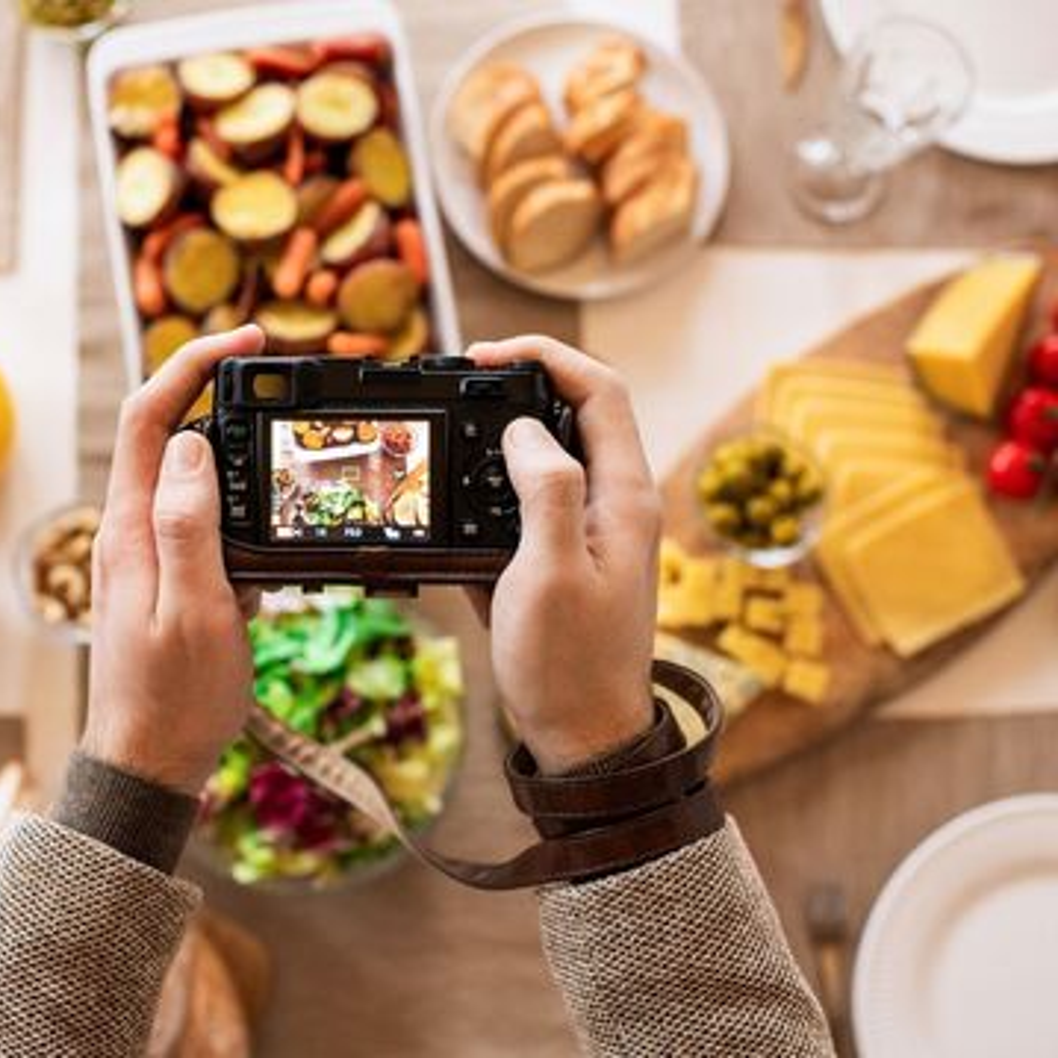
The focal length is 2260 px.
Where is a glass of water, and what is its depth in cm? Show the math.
Position in the image: (879, 116)
Endpoints: (808, 213), (944, 30)
Size in pixels = √((944 − 808)² + (213 − 30)²) = 228 px
Real size ≈ 15.0 cm
Depth = focal length × real size ÷ size in pixels = 2260 × 15.0 ÷ 228 = 148.7 cm
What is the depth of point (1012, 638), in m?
1.489
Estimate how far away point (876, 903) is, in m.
1.446
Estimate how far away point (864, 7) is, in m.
1.517
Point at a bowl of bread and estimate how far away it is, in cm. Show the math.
Position in the image: (579, 157)
Endpoints: (437, 101), (717, 216)
Size in pixels = √((717 − 437)² + (216 − 101)²) = 303 px
Real size ≈ 19.9 cm
Depth = focal length × real size ÷ size in pixels = 2260 × 19.9 ÷ 303 = 148.4 cm
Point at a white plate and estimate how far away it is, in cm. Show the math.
Position in the image: (552, 72)
Endpoints: (440, 86), (720, 210)
Size in pixels = √((720 − 440)² + (210 − 86)²) = 306 px
Real size ≈ 20.3 cm
Depth = focal length × real size ÷ size in pixels = 2260 × 20.3 ÷ 306 = 149.9 cm
